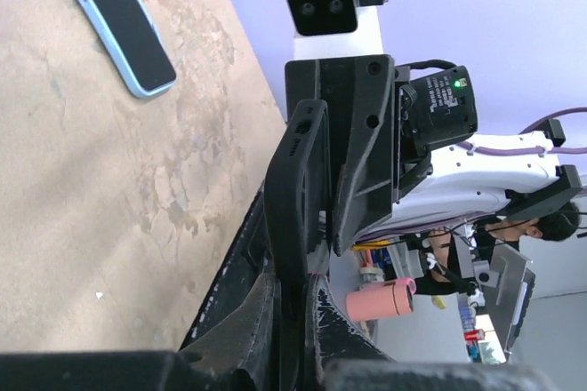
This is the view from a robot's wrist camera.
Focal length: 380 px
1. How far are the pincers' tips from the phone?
34.2 centimetres
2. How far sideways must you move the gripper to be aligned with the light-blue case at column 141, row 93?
15.9 centimetres to the left
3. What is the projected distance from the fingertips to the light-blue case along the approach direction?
25.1 centimetres
